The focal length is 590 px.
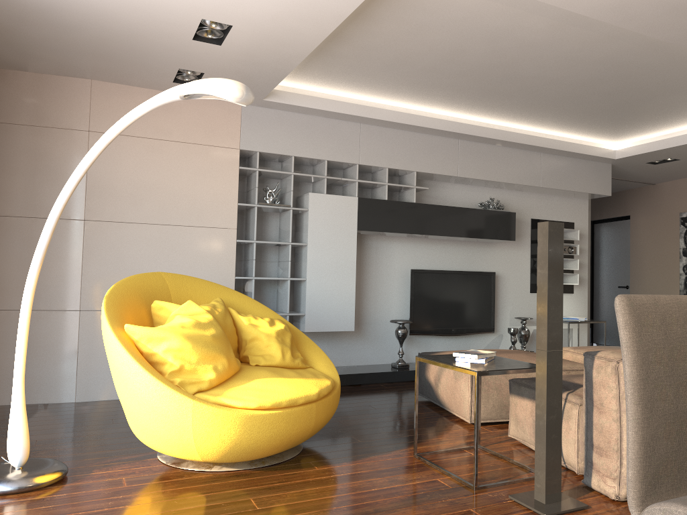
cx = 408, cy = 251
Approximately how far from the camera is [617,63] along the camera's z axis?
452 centimetres

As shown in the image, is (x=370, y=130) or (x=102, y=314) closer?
(x=102, y=314)

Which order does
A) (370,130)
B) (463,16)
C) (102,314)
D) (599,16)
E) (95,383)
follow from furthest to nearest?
(370,130), (95,383), (463,16), (599,16), (102,314)

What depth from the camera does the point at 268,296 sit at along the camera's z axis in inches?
220

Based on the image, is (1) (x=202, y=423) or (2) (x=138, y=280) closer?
(1) (x=202, y=423)

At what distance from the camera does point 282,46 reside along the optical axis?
3867 mm

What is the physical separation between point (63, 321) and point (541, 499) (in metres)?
3.76

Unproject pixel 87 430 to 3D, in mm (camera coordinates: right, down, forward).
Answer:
(-2019, 1123, 3711)

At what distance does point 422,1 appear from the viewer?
360 centimetres

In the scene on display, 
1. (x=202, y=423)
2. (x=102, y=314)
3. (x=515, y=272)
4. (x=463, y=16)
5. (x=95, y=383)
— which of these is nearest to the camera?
(x=202, y=423)

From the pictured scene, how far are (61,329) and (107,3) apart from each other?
2.49 meters

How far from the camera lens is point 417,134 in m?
6.01

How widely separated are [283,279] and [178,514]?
10.3 feet

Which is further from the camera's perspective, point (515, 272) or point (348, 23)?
point (515, 272)

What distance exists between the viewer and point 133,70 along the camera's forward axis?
14.4ft

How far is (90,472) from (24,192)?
2522 mm

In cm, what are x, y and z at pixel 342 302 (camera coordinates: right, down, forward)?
(-62, 48, 556)

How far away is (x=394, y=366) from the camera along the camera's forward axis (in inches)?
233

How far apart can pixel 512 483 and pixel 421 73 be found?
3.27m

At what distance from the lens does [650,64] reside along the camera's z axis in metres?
4.52

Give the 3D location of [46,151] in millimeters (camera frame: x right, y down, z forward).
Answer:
(-2753, -765, 4492)

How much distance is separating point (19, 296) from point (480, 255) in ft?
14.6

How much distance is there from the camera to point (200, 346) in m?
2.98
